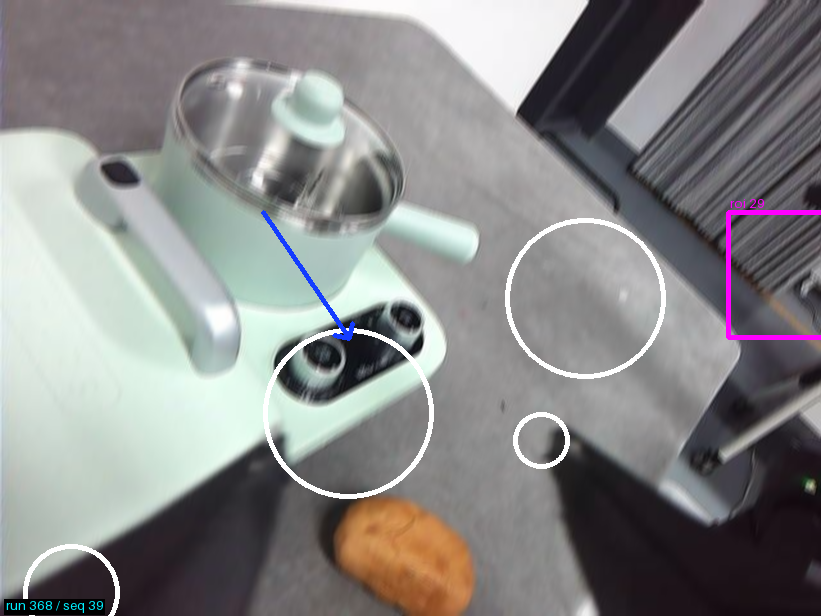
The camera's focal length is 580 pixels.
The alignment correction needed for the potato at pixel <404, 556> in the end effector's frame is 0.4 in left and 7.5 in down.
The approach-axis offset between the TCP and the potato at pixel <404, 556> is 6.7 in.
